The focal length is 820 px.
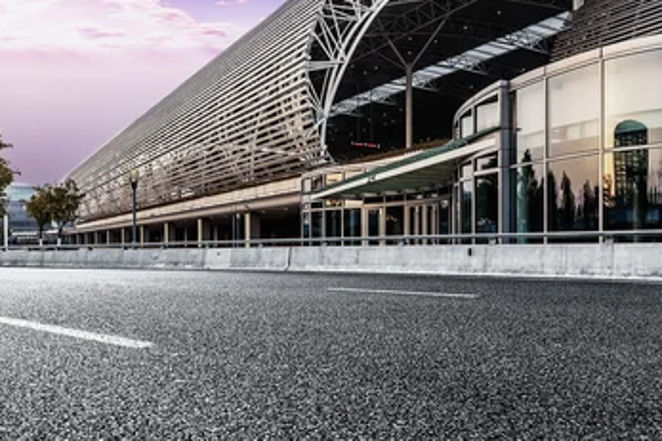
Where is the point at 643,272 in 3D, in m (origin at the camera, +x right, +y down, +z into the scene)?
(5.93, 0.97, 15.50)

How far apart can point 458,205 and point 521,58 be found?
121ft

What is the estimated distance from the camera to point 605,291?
10724 millimetres

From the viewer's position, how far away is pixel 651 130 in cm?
2449

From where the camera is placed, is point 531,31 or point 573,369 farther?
point 531,31

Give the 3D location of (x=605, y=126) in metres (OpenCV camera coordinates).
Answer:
(8.61, -2.93, 25.47)

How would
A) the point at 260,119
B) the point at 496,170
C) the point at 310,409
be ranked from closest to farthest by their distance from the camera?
the point at 310,409
the point at 496,170
the point at 260,119

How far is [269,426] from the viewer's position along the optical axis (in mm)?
3070

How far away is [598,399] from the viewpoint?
11.6 feet

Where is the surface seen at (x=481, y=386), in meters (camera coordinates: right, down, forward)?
(0.71, 0.77, 3.85)

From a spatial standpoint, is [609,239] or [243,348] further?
[609,239]

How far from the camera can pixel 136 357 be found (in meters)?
4.77

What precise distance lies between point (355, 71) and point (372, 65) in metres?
1.49

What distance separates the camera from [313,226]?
54.6 m

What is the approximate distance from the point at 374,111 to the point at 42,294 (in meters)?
67.1

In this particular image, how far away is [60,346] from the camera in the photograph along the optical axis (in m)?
5.28

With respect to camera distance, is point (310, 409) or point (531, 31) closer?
point (310, 409)

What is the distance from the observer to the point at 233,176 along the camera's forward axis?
63.7 m

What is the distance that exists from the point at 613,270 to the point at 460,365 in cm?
1256

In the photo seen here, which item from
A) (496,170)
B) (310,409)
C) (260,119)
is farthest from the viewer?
(260,119)

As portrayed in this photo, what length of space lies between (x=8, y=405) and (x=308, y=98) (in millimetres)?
49321

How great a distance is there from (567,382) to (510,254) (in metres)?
14.6

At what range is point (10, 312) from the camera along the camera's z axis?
7.62 m
